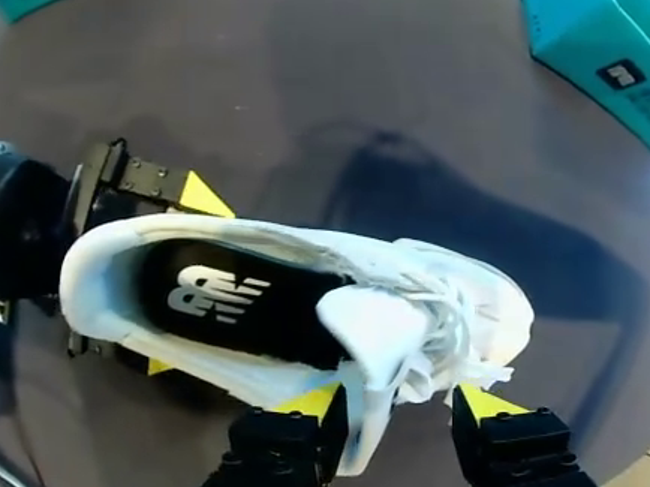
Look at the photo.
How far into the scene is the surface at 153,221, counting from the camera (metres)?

Maybe 0.126 m.

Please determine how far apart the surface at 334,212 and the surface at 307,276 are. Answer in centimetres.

6.2 cm or so.

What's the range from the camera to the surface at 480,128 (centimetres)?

I'd say 25.2 cm.

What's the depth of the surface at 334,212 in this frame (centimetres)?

Maybe 22.9 cm.

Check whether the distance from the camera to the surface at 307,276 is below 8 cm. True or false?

false

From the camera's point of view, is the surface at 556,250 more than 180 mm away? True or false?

true

